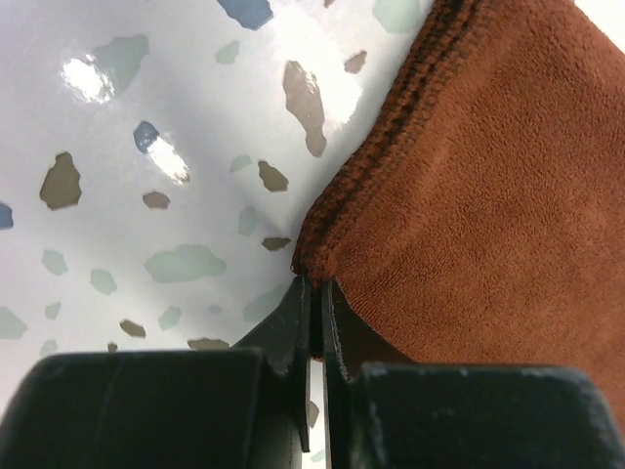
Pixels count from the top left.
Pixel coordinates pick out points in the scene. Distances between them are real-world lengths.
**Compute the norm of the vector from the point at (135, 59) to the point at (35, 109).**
Estimated: 3.3 cm.

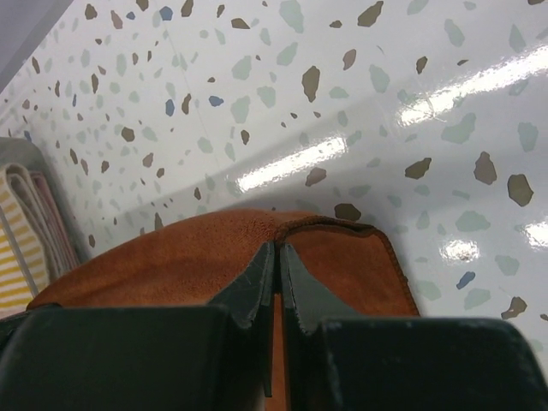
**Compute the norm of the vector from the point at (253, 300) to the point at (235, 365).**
Estimated: 4.1 cm.

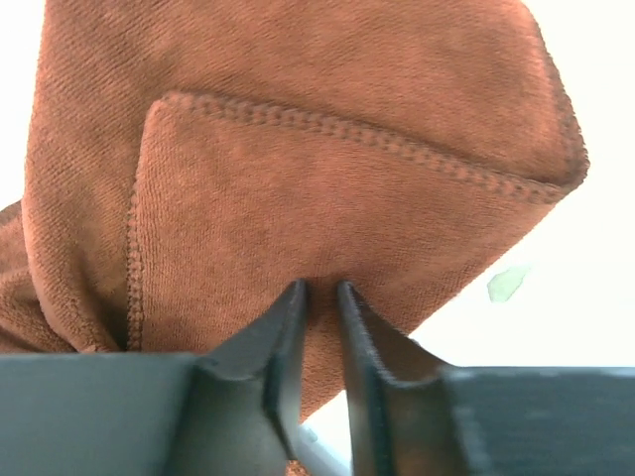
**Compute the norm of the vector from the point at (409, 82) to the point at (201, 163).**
Estimated: 7.1 cm.

